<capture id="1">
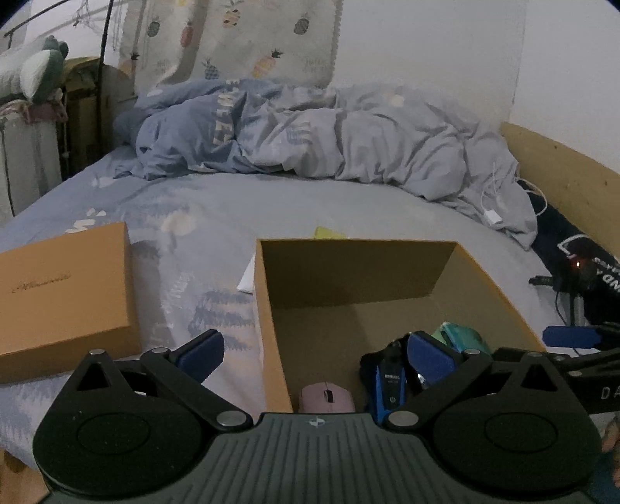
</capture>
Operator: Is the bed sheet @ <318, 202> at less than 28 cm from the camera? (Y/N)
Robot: N.
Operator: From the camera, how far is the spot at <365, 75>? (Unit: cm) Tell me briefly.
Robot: Estimated at 112.6 cm.
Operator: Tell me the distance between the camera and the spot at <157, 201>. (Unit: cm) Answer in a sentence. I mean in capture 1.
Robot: Its depth is about 58.6 cm.
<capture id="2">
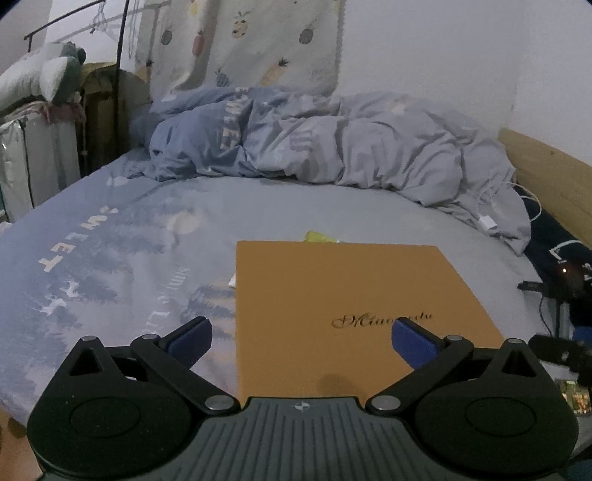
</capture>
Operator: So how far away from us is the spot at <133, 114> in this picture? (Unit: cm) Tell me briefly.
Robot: Depth: 127.4 cm.
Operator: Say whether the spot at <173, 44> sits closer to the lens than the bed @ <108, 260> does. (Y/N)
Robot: N.
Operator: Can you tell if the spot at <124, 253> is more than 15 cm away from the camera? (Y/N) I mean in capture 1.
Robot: Y.
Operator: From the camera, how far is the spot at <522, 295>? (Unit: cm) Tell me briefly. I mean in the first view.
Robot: 52.4 cm from the camera.
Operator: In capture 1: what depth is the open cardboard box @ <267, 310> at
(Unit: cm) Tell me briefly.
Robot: About 23.0 cm from the camera.
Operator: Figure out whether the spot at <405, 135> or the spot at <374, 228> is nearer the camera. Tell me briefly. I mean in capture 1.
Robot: Should be the spot at <374, 228>.
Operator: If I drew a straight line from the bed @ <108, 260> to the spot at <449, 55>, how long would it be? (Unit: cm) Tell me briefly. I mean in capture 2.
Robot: Around 161.9 cm.
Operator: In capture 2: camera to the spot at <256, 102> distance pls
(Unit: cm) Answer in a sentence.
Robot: The depth is 97.7 cm.
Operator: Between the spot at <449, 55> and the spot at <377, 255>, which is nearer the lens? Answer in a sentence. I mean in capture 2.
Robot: The spot at <377, 255> is closer.
